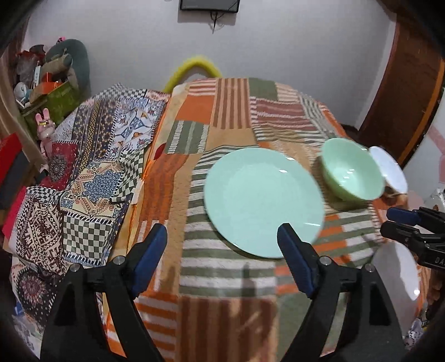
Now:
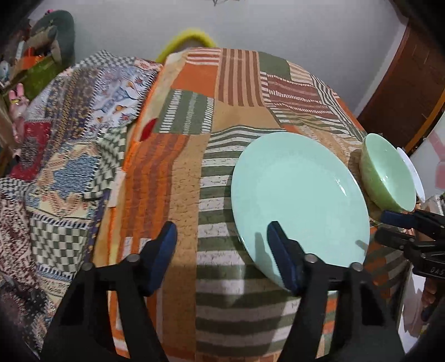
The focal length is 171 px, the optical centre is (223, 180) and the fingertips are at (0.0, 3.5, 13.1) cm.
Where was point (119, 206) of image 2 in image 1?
[139, 203]
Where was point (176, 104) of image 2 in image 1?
[179, 132]
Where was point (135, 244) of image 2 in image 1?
[148, 225]
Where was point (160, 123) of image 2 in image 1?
[168, 146]
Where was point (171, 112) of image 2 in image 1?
[176, 138]
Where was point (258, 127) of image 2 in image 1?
[239, 145]
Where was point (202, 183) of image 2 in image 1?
[191, 184]
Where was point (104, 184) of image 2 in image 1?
[128, 191]
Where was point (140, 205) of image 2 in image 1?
[153, 201]
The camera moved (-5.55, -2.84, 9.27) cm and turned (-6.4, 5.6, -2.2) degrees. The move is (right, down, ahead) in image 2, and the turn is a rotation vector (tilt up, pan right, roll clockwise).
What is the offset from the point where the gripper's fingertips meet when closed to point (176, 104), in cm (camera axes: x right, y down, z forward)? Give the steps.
Match in image 1: (179, 132)
Lens distortion: too large to triangulate
Depth by eye ~ 30.1 cm
Right of the camera ~ -9.1 cm
Down from the camera ~ -14.6 cm
Offset = (right, down, depth) - fingertips = (-9.1, -14.6, 30.1) - (0.0, 3.5, 13.1) = (-9.1, -18.1, 17.0) cm
Between the fingers? no
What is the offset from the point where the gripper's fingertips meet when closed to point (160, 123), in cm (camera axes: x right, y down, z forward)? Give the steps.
Match in image 1: (168, 146)
Lens distortion: too large to triangulate
Depth by eye ~ 27.7 cm
Right of the camera ~ -11.0 cm
Down from the camera ~ -10.0 cm
Offset = (right, down, depth) - fingertips = (-11.0, -10.0, 27.7) - (0.0, 3.5, 13.1) = (-11.0, -13.5, 14.6) cm
Between the fingers? no
